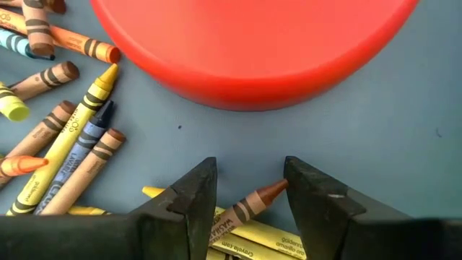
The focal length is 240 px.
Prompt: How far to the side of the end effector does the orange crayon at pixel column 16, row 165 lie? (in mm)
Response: Something like 103 millimeters left.

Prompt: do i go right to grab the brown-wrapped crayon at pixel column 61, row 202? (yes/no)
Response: No.

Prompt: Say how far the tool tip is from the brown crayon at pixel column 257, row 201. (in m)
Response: That's about 0.014 meters.

